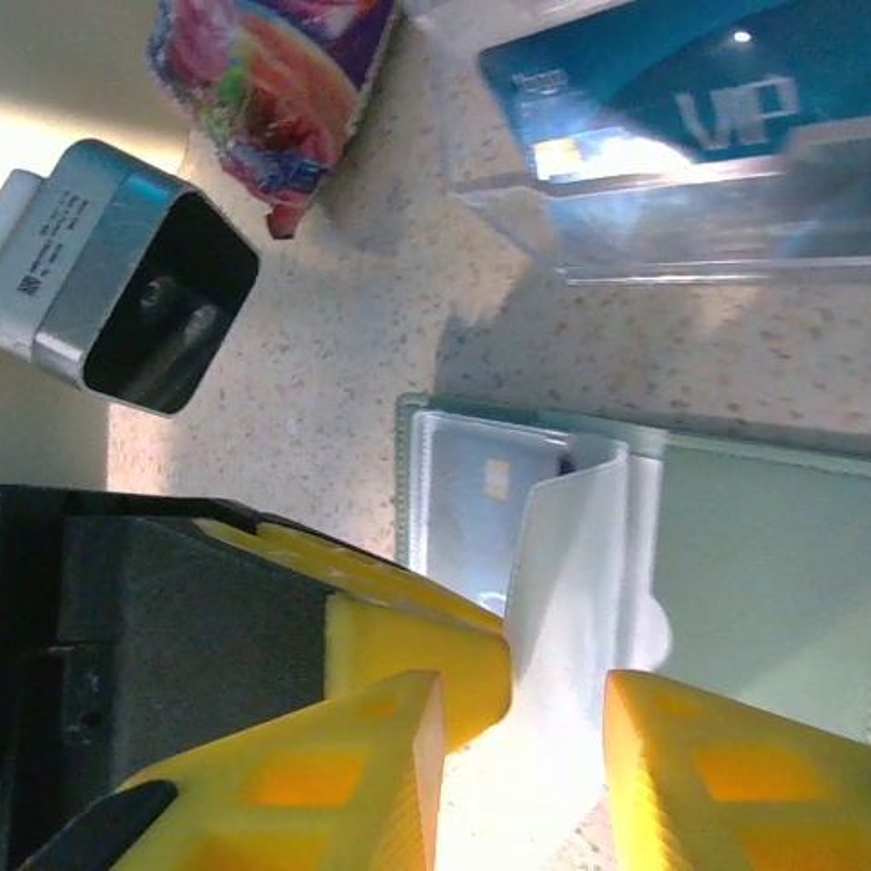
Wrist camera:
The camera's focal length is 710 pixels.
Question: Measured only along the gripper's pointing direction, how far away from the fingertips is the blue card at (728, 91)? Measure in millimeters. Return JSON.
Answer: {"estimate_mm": 71}

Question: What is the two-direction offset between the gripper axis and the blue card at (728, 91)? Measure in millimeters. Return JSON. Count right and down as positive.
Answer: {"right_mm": 36, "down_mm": -73}

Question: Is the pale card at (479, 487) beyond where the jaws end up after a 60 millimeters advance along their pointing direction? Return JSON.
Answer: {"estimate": true}

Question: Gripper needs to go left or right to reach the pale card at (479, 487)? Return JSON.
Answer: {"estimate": "left"}

